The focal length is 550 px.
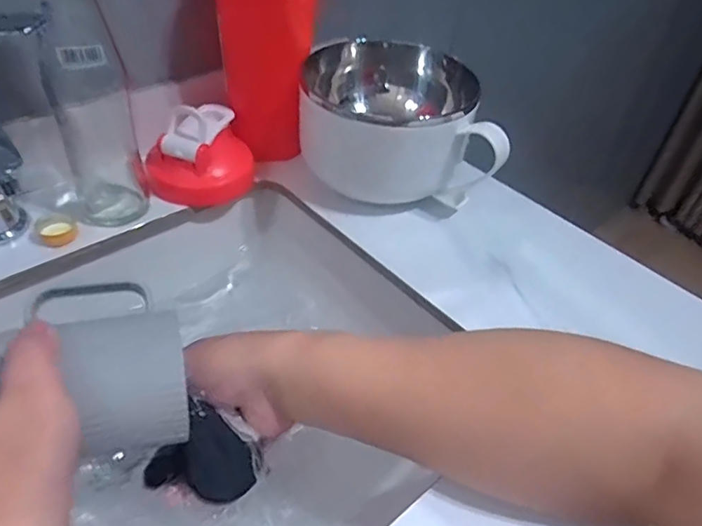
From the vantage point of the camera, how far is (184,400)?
1.044ft

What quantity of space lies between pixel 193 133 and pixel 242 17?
10.2 cm

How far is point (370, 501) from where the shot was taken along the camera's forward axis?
1.198 ft

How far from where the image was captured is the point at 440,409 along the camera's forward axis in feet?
0.998

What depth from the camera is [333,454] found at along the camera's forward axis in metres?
0.389

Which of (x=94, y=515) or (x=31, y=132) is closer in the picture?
(x=94, y=515)

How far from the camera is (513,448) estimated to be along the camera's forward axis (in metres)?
0.286

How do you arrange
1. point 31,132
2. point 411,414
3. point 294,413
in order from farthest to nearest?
point 31,132, point 294,413, point 411,414

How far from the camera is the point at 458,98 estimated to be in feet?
1.595

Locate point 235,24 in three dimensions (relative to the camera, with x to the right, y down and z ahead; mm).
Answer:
(-94, -193, 442)

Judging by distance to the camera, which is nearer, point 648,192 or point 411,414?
point 411,414

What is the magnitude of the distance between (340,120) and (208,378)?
0.220m

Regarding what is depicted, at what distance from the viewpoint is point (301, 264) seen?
0.520 meters

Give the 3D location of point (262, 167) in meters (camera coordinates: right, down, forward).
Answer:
(-0.088, -0.094, 0.543)

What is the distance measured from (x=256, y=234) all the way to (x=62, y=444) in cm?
30.5

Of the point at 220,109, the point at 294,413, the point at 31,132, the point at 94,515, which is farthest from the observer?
the point at 220,109

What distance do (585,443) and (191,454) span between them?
0.763 feet

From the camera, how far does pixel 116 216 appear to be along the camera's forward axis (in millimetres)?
466

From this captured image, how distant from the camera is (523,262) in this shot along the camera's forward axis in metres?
0.456

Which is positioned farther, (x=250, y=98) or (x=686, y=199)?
(x=686, y=199)

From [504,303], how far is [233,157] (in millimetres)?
267

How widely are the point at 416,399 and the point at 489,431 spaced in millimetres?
43

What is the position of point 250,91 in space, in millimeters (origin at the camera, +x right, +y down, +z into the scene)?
(-88, -151, 480)
